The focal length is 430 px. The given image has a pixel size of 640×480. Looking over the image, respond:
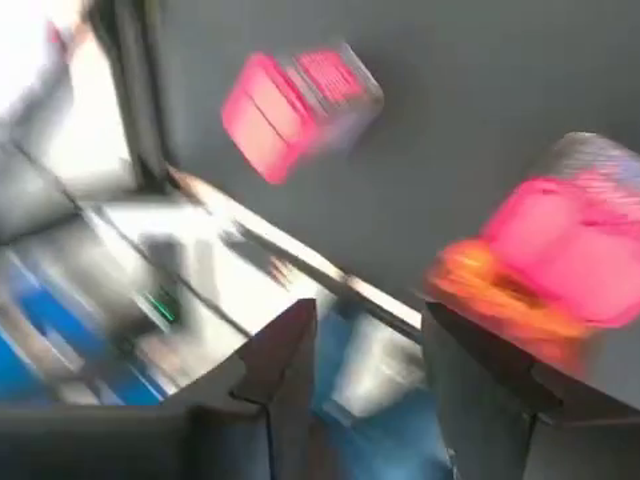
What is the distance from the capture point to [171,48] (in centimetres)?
42.8

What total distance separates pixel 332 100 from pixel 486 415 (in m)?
0.227

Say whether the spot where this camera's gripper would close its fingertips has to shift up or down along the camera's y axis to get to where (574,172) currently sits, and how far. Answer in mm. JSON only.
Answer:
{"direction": "up", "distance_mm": 49}

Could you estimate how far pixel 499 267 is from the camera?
0.697ft

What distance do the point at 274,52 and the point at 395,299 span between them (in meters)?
0.230

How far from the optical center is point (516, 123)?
0.820 feet

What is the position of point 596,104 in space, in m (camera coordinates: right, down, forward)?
(0.145, -0.071, 0.220)

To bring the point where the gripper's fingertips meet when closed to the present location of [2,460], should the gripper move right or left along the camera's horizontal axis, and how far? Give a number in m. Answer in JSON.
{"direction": "left", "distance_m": 0.040}

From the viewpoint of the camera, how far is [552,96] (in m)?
0.232

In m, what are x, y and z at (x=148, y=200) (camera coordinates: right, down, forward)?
(-0.202, -0.046, 0.516)

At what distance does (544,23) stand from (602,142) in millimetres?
68

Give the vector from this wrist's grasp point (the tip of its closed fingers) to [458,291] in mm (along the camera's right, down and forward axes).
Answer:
(50, 5, 89)

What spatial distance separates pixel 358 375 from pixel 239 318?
0.658ft

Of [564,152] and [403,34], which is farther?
[403,34]

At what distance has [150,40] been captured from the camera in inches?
17.11

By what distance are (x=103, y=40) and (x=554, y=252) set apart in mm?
455

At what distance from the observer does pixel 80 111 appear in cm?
59.5

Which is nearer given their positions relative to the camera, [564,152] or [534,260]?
[534,260]

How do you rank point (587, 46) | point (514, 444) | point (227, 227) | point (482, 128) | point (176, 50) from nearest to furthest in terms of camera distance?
point (514, 444) → point (587, 46) → point (482, 128) → point (176, 50) → point (227, 227)

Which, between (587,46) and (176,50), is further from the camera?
(176,50)

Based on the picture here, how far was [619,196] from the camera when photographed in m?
0.184

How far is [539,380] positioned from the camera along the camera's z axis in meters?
0.064

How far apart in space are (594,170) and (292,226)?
11.00 inches

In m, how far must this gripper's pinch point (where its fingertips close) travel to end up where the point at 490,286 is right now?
0.123

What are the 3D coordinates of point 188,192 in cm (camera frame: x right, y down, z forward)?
(-15.9, -5.7, 52.9)

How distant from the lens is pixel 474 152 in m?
0.275

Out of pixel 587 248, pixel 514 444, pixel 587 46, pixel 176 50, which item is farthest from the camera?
pixel 176 50
